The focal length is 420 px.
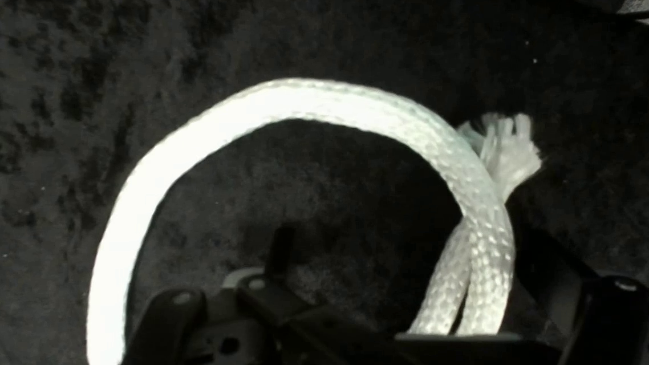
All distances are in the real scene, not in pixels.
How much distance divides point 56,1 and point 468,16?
14.1 centimetres

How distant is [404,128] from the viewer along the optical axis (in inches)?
5.55

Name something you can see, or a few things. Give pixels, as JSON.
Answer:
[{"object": "white hose ring", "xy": [300, 100]}]

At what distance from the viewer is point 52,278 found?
17.6cm

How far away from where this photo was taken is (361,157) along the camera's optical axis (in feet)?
0.501

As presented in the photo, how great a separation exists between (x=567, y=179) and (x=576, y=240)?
2.5cm

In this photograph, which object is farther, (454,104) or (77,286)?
(77,286)

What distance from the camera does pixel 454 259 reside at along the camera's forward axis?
0.151 m

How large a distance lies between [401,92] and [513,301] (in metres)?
0.094

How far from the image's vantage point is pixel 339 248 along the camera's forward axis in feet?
0.533

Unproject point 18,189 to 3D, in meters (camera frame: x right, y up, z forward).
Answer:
(-0.120, -0.003, 0.166)

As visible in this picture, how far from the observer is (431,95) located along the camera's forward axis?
0.145 metres

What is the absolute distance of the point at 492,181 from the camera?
0.143m

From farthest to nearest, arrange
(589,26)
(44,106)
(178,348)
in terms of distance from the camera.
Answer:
(44,106) → (589,26) → (178,348)

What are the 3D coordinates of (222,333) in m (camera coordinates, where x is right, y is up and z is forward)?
(-0.027, -0.040, 0.111)

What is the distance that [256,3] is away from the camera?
5.60 inches

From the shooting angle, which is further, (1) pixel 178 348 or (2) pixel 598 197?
(2) pixel 598 197

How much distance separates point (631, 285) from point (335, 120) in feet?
0.326
